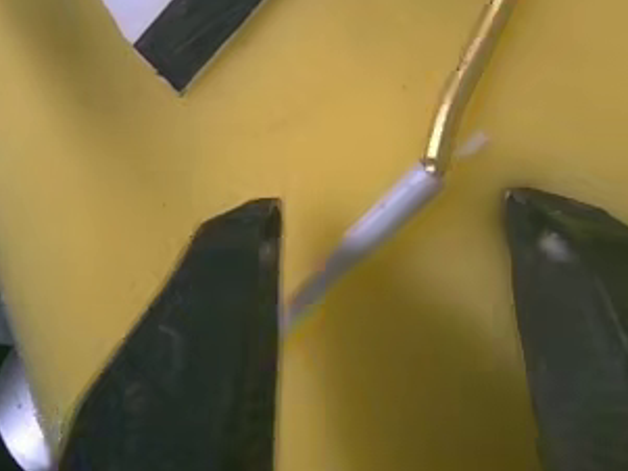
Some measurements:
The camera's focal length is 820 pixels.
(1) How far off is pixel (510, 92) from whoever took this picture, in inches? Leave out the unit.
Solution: 3.9
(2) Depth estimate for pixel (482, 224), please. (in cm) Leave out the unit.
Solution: 10.0
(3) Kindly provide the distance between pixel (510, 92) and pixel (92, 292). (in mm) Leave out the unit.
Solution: 77
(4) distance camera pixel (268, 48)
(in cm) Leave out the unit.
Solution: 12.3
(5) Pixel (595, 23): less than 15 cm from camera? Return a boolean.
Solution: true
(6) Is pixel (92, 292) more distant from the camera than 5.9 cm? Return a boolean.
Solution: true
